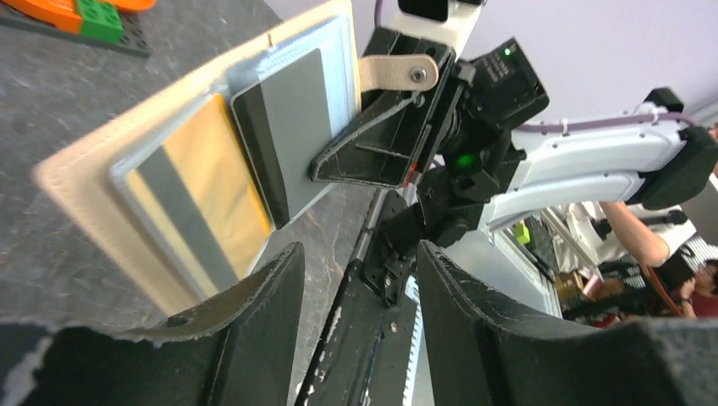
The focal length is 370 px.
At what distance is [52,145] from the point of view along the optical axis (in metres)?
0.28

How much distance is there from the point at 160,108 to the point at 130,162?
0.02 m

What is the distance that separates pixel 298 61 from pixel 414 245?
358 mm

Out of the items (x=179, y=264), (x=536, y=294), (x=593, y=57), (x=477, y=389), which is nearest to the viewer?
(x=477, y=389)

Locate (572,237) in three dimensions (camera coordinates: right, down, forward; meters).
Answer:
(0.721, 0.114, 1.261)

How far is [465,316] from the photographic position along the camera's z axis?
0.249 ft

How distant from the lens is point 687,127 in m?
0.38

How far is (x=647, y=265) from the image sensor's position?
118.9cm

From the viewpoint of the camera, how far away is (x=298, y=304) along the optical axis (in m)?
0.14

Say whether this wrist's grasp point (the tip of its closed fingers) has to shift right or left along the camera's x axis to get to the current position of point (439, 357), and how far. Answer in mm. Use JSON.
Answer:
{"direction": "right", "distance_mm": 23}

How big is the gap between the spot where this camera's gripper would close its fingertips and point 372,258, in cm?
32.4

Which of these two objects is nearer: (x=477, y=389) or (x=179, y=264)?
(x=477, y=389)

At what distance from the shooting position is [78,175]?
105 mm

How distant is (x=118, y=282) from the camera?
0.26 metres

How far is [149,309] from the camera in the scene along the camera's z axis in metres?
0.27

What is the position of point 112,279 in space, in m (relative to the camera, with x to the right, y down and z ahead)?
(-0.182, 0.054, 0.262)

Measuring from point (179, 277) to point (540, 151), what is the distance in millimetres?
351

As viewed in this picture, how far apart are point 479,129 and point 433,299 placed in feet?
0.87

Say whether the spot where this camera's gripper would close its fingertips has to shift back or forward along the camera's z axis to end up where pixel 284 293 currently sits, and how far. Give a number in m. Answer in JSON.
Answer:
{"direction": "back", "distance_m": 0.037}

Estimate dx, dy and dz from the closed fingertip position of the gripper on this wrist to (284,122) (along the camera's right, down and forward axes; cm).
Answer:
(-3.6, -5.7, 2.3)

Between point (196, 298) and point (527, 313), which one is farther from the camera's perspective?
point (196, 298)

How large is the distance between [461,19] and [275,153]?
16.7 centimetres

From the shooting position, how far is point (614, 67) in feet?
1.98

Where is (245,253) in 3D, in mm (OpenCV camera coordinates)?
(-60, 25, 184)

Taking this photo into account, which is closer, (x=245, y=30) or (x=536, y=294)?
(x=245, y=30)

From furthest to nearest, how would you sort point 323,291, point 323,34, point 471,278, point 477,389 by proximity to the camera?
point 323,291 → point 323,34 → point 471,278 → point 477,389

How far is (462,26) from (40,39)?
353 millimetres
